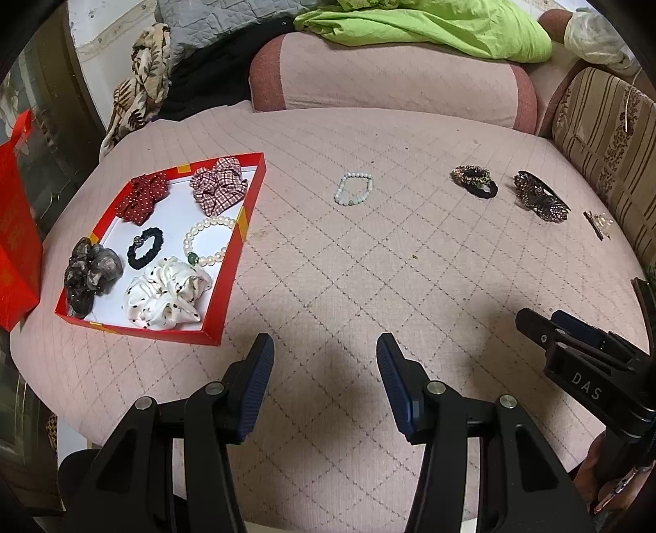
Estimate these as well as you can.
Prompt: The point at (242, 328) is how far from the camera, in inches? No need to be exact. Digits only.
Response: 8

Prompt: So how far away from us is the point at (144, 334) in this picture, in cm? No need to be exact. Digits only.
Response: 18

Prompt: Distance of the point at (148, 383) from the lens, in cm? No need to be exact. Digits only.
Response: 16

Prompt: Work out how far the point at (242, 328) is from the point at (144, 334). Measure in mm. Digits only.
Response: 95

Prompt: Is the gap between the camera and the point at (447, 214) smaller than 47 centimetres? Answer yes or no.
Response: Yes.

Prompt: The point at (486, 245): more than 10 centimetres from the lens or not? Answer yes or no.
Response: Yes.

